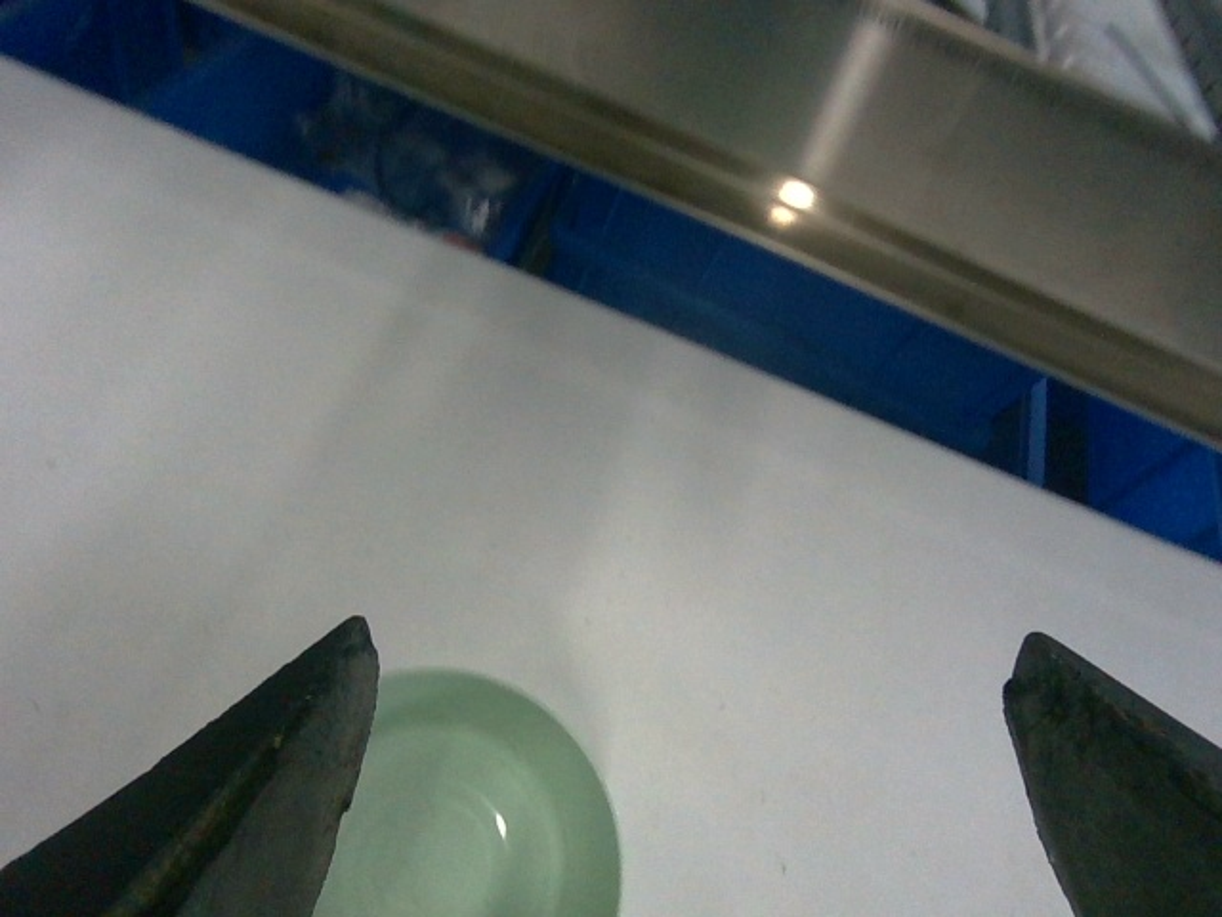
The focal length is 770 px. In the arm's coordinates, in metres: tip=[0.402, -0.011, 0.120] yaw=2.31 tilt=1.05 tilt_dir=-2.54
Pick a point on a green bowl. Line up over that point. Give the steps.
Green bowl: at (476, 818)
Where the gripper would land: (517, 802)
Error right in the picture: about -0.014 m
Error up in the picture: about -0.006 m
Picture right, in the arm's axes = (cos(yaw), sin(yaw)) = (cos(2.31), sin(2.31)) = (-0.674, 0.739)
Picture up, in the arm's axes = (-sin(yaw), cos(yaw)) = (-0.739, -0.674)
Move = error right * picture right + error up * picture up = -0.014 * (-0.674, 0.739) + (-0.006) * (-0.739, -0.674) = (0.014, -0.006) m
Target = tip + move = (0.402, -0.011) + (0.014, -0.006) = (0.416, -0.017) m
Distance to move = sqrt(0.014^2 + (-0.006)^2) = 0.015 m
Lined up to begin with (within 0.02 m)? 0.015 < 0.02, so yes
